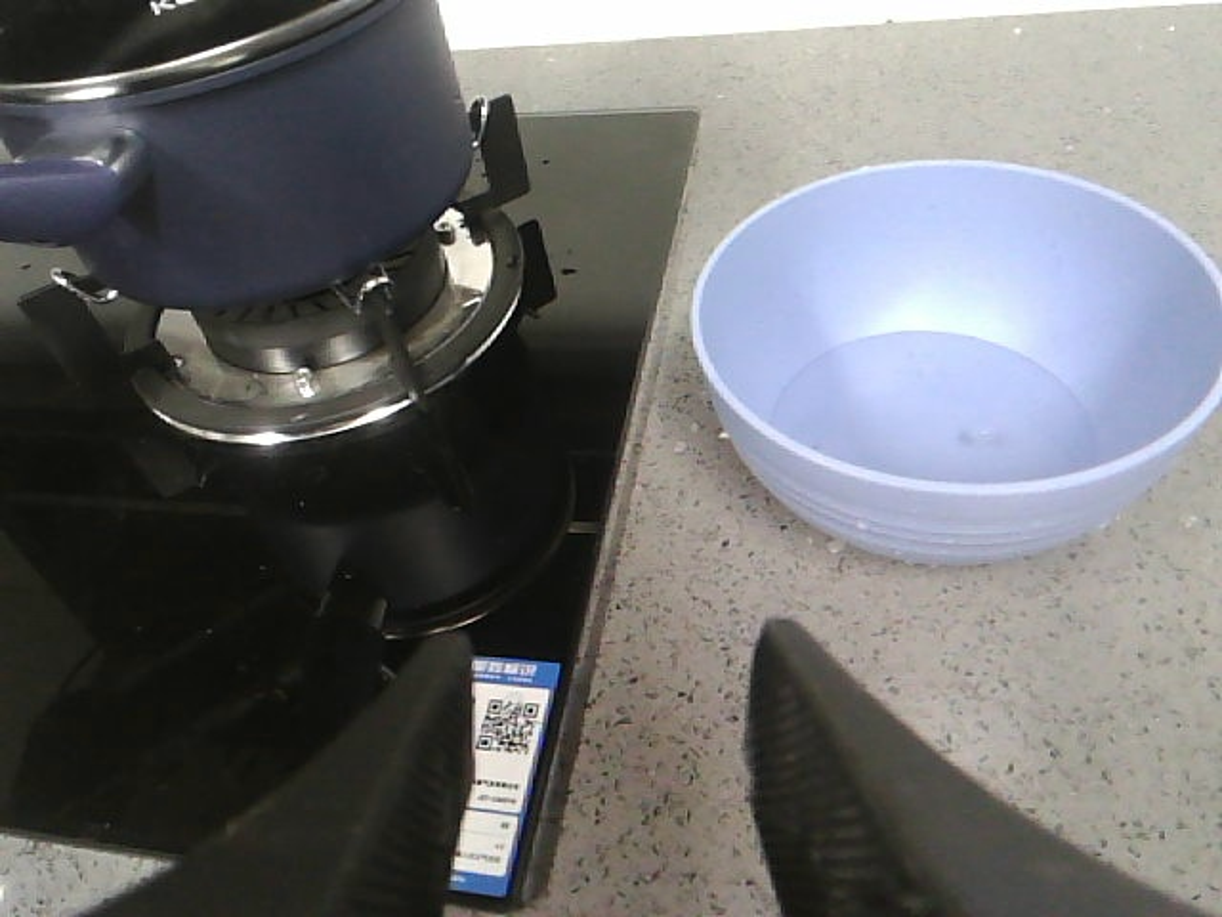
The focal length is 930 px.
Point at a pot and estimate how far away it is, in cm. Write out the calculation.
Location: (226, 153)
Opposite edges: (14, 155), (470, 155)
Span in pixels = 470 - 14 = 456 px
Physical span: about 14.8 cm
Depth = focal length * physical span / span in pixels = 930 * 14.8 / 456 = 30.2 cm
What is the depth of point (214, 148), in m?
0.287
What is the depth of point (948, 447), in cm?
32.2
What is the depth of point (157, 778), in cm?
27.6
